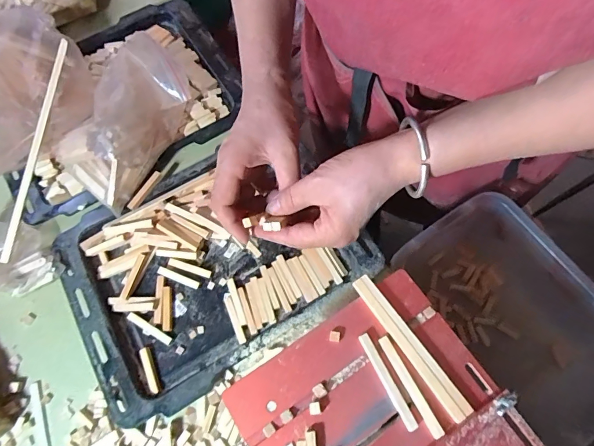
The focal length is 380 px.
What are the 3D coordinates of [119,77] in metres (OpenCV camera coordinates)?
(-0.213, -0.174, 0.466)

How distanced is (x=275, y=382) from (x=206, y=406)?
0.152 meters

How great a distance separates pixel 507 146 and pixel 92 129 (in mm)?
457

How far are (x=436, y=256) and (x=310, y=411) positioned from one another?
1.173ft

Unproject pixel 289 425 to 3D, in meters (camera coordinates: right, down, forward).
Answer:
(-0.006, 0.166, 0.314)

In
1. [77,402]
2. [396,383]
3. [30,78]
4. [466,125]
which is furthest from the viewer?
[30,78]

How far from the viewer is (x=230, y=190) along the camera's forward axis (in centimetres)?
34.6

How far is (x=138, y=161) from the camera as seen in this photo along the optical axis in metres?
0.495

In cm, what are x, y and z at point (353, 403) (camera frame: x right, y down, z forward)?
(4.7, 15.1, 31.9)

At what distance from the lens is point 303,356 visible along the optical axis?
1.093ft

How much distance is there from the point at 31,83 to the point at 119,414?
1.403ft

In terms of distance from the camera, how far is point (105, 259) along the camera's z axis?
49.8cm

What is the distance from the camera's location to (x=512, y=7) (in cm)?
18.8

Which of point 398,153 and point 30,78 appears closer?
point 398,153

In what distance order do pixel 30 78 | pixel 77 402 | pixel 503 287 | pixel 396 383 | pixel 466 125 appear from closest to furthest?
pixel 466 125 → pixel 396 383 → pixel 77 402 → pixel 30 78 → pixel 503 287

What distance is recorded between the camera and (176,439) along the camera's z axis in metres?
0.423

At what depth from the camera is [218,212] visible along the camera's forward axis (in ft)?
1.144

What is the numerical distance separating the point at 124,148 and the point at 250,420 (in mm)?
352

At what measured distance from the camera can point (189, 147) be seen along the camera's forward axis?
55.0cm

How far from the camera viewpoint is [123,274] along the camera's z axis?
49.7 centimetres

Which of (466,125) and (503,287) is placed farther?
(503,287)

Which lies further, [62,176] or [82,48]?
[82,48]

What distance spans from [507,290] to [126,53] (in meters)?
0.600
